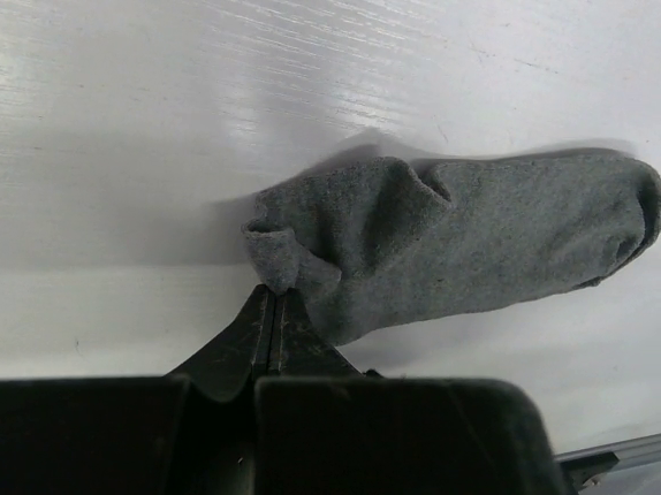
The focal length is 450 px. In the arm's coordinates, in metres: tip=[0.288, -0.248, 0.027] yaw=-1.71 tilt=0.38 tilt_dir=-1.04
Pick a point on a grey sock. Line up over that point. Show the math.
Grey sock: at (382, 245)
Spot straight below the gripper: (271, 279)
Gap right in the picture ≈ 0.042 m
Gap up in the picture ≈ 0.003 m
Picture right, in the arm's axes = (cos(yaw), sin(yaw)) = (cos(-1.71), sin(-1.71)) = (-0.139, -0.990)
Picture up, in the arm's axes = (-sin(yaw), cos(yaw)) = (0.990, -0.139)
Move = gap right * picture right + gap up * picture up = 0.042 * (-0.139, -0.990) + 0.003 * (0.990, -0.139) = (-0.003, -0.042) m
Goal = tip + move = (0.288, -0.248) + (-0.003, -0.042) = (0.285, -0.290) m
Distance to move = sqrt((-0.003)^2 + (-0.042)^2) = 0.042 m
Lined up already (within 0.02 m)? 0.042 >= 0.02, so no
